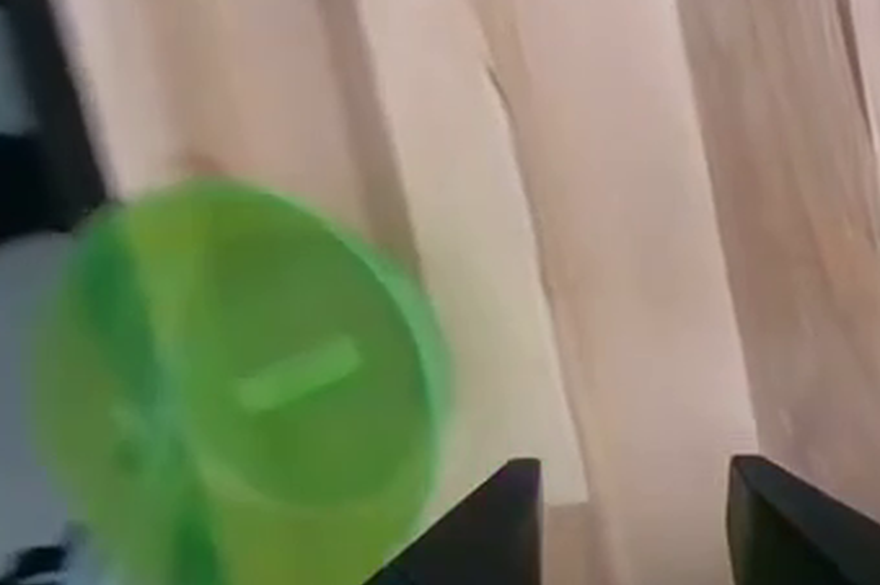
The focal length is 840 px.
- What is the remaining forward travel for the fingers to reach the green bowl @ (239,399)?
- 0.16 metres from the fingertips.
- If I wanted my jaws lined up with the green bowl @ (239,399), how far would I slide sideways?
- Roughly 0.12 metres to the left for the green bowl @ (239,399).
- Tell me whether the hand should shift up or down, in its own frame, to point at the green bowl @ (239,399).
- In the gripper frame, pointing straight at the green bowl @ (239,399) requires the gripper to move down.
